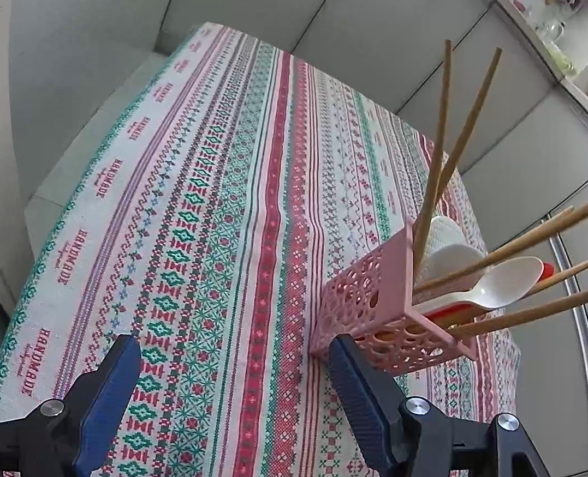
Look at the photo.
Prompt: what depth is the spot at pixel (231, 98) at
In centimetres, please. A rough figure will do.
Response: 37

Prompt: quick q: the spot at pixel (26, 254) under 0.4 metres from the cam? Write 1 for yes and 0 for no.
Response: 1

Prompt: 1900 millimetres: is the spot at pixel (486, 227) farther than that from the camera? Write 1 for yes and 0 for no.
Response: 0

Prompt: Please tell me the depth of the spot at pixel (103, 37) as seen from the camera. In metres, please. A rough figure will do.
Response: 0.48

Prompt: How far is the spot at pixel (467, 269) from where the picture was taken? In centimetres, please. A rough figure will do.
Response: 19

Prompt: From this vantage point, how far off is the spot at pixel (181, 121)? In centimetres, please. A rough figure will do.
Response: 30

